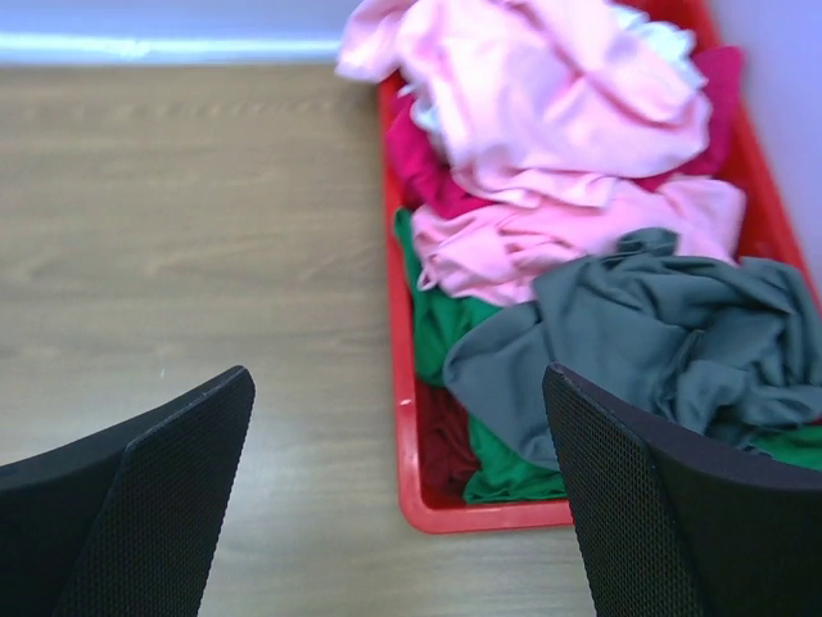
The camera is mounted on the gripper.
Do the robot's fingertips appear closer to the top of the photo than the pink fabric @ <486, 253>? No.
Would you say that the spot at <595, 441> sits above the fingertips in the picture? No.
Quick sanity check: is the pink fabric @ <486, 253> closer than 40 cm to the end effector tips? Yes.
